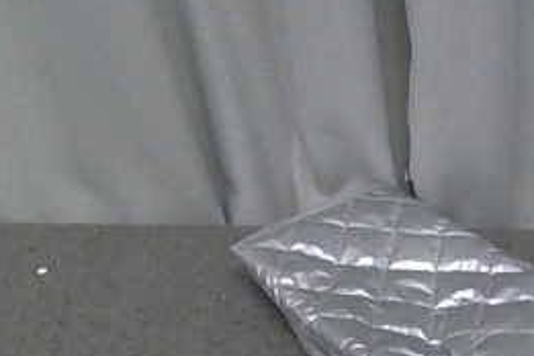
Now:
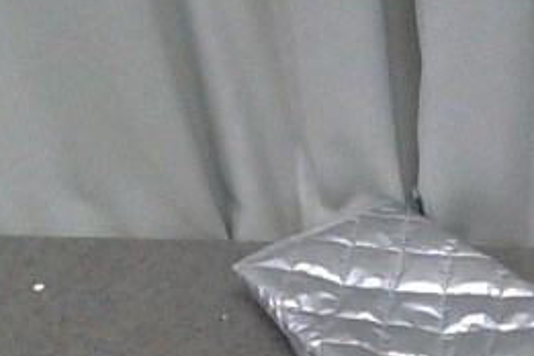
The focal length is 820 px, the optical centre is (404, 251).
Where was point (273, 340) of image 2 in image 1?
[270, 317]
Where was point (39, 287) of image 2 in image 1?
[43, 271]
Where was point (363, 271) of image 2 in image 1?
[357, 250]
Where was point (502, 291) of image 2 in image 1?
[491, 268]
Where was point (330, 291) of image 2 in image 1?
[325, 270]
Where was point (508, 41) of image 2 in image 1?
[494, 27]
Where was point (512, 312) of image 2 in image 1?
[501, 286]
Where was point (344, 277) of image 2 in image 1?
[339, 256]
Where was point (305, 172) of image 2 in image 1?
[300, 158]
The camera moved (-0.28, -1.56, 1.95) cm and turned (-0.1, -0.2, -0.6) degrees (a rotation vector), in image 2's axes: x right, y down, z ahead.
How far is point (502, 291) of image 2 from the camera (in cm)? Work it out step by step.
Same point in image 1: (491, 268)
Lens distortion: small
With the camera's turn undone = (491, 268) rotated by (0.1, 0.2, 0.6) degrees = (494, 267)
Disparity in y = 267 - 291 = -24 px
Pixels from centre = 267 - 251 = 16 px
Depth = (focal length * move down - pixels from centre * move ahead) / disparity = (820 * (-1.56) - 16 * 1.95) / (-24) = (-1279.2 - 31.2) / (-24) = -1310.4 / (-24) = 54.6 cm
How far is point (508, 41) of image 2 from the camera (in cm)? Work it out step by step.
Same point in image 1: (494, 27)
Lens distortion: small
With the camera's turn undone = (494, 27) rotated by (0.1, 0.2, 0.6) degrees = (499, 26)
Disparity in y = 26 - 41 = -15 px
Pixels from centre = 26 - 251 = -225 px
Depth = (focal length * move down - pixels from centre * move ahead) / disparity = (820 * (-1.56) - (-225) * 1.95) / (-15) = (-1279.2 - (-438.75)) / (-15) = -840.45 / (-15) = 56.0 cm
